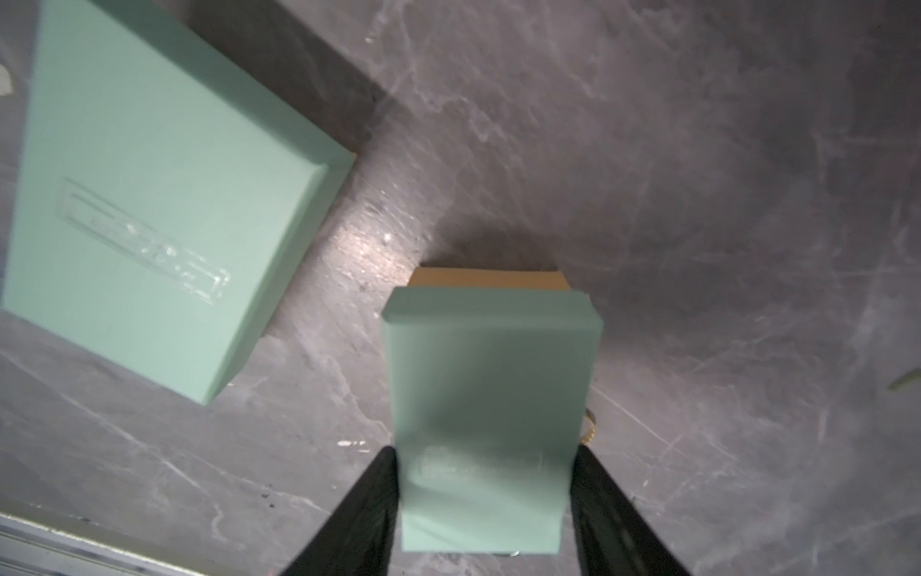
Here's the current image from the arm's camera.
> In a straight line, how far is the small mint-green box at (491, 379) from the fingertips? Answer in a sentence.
Measured from the fingertips, the small mint-green box at (491, 379) is 3.3 centimetres away.
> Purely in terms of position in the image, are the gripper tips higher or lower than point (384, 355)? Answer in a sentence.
In the image, the gripper tips appear lower than point (384, 355).
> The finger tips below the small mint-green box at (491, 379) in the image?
Yes.
